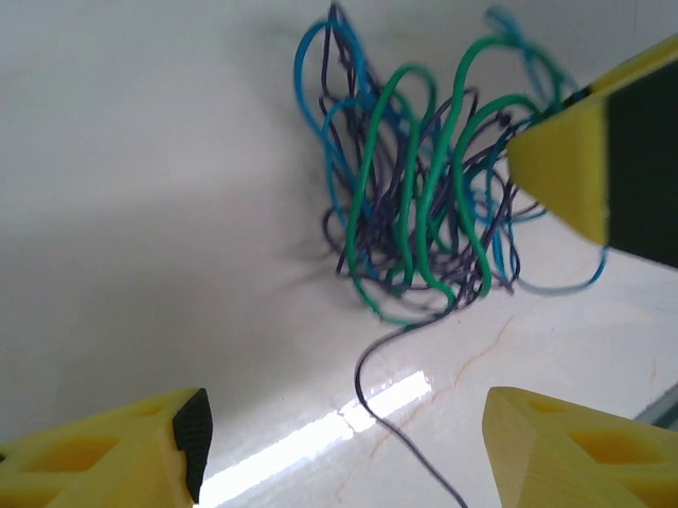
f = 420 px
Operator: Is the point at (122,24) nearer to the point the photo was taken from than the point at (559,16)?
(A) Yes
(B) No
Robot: A
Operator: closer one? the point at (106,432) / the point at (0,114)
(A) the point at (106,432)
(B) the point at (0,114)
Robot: A
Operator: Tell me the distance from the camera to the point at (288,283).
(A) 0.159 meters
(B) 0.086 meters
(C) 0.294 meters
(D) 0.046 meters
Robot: A
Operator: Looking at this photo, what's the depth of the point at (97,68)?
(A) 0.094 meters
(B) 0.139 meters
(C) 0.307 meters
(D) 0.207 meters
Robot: B
